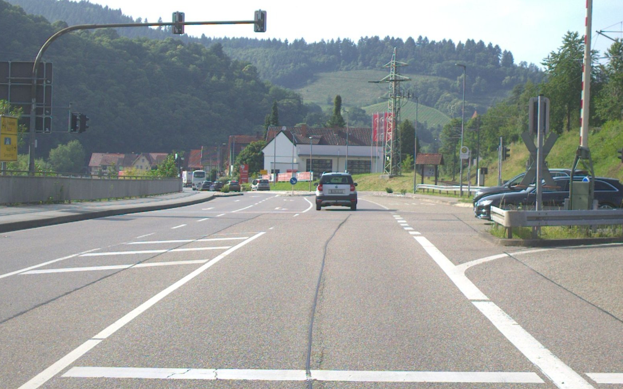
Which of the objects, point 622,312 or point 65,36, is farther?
point 65,36

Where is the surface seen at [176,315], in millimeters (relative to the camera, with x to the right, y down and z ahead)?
(-1364, 1217, 13766)

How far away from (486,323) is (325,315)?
5.56 feet

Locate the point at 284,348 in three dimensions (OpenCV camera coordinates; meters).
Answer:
(-0.22, 1.28, 11.39)

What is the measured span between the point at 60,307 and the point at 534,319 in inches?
196

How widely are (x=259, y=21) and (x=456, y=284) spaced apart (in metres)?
31.7

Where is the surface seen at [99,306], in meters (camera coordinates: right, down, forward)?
(-2.26, 1.19, 14.50)

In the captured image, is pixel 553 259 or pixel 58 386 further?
pixel 553 259

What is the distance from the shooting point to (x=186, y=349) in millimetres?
11222

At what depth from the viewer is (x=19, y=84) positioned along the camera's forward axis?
4949cm

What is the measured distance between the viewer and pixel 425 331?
12.6 m

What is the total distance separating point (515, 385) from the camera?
31.3 feet

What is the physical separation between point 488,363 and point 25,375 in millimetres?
3522

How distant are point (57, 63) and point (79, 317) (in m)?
36.9

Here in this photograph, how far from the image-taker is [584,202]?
95.9 feet

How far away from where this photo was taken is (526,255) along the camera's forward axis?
2398 centimetres

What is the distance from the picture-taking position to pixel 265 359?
35.4ft

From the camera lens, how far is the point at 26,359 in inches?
414

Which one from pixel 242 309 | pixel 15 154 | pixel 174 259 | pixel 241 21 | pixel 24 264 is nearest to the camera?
pixel 242 309

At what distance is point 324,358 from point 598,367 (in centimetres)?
213

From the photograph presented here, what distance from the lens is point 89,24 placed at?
48.9 m

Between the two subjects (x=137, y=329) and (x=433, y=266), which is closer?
(x=137, y=329)

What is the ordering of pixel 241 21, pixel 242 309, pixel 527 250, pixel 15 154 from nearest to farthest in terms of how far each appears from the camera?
pixel 242 309, pixel 527 250, pixel 15 154, pixel 241 21
